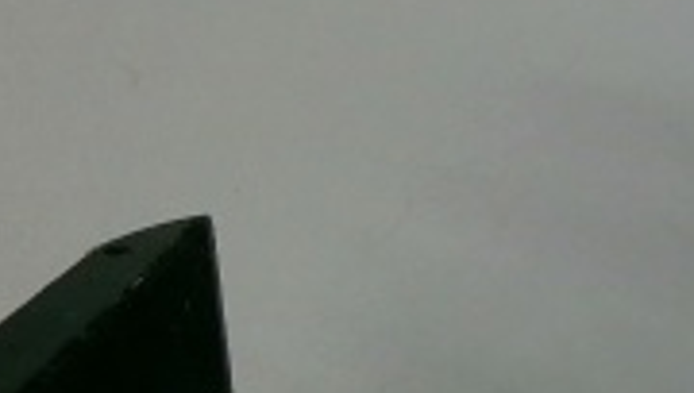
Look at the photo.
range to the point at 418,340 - 0.142 m
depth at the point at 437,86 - 0.179 m
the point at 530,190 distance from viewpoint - 0.156 m
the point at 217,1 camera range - 0.215 m
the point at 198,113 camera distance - 0.191 m
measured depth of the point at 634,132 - 0.158 m
